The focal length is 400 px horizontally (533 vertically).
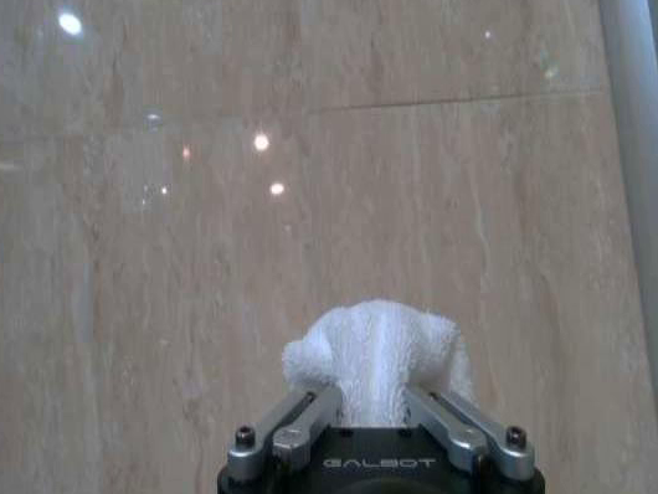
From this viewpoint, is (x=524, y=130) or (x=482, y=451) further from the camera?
(x=524, y=130)

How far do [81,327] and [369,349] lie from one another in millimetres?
220

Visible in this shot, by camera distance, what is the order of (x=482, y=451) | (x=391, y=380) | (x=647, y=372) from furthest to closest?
(x=647, y=372)
(x=391, y=380)
(x=482, y=451)

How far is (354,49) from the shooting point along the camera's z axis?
0.316m

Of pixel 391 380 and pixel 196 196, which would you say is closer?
pixel 391 380

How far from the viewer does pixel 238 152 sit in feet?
0.997

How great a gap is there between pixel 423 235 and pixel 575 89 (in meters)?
0.156

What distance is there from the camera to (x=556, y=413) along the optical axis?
0.280m

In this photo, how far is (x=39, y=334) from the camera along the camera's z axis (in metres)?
0.286

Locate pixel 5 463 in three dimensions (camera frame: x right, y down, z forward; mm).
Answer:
(-216, 109, 276)

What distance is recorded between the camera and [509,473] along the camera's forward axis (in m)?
0.124

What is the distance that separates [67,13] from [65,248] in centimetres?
13.6

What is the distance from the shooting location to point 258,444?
0.130 meters

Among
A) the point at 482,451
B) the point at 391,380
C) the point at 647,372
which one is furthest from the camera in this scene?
the point at 647,372

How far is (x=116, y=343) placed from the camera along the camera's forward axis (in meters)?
0.286

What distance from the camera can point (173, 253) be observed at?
0.294 metres

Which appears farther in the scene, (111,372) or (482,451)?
(111,372)

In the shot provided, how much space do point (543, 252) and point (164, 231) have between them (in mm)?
280

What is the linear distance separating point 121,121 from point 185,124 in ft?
0.156

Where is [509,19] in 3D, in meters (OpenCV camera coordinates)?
(0.148, -0.140, 0.322)

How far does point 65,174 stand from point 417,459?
292 millimetres

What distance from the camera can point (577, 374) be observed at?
0.930ft

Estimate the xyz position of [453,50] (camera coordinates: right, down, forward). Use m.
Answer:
(0.100, -0.118, 0.317)
